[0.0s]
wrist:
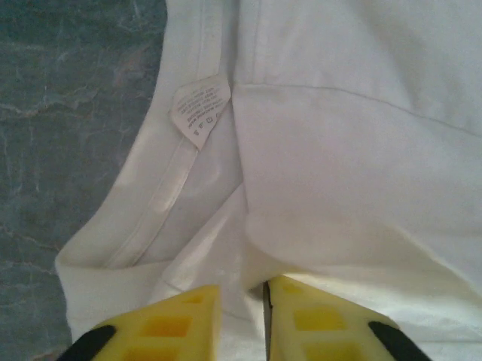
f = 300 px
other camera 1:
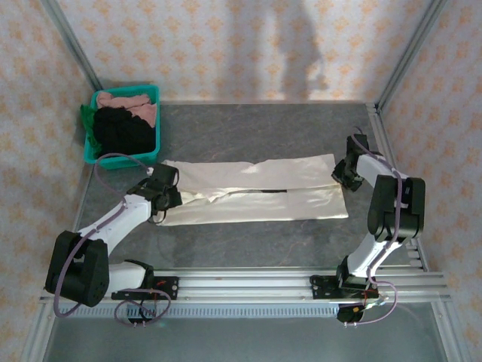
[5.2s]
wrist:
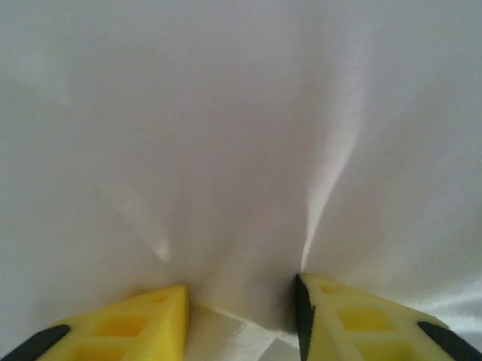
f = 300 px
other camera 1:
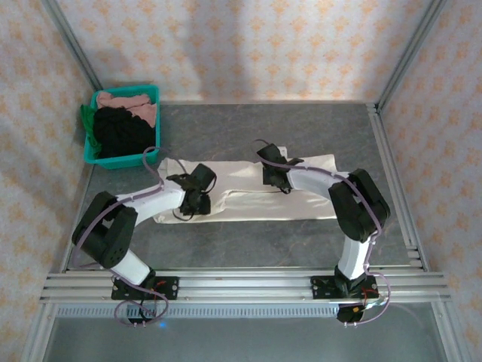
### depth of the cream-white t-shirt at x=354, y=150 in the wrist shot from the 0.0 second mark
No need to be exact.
About 14 centimetres

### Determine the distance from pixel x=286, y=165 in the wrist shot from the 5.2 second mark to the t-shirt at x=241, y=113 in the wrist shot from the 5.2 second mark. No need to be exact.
About 2 centimetres

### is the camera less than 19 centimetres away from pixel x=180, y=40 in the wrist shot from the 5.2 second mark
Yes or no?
Yes

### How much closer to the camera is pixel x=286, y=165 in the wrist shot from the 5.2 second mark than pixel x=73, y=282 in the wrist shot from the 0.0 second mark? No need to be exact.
4 centimetres

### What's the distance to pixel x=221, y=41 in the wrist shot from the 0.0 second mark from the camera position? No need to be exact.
About 15 centimetres

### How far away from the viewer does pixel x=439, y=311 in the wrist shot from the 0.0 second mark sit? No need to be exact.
About 14 centimetres

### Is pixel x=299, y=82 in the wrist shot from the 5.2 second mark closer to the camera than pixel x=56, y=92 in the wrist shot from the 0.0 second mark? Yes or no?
Yes

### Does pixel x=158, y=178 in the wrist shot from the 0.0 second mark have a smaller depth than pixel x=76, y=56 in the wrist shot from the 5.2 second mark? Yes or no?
No

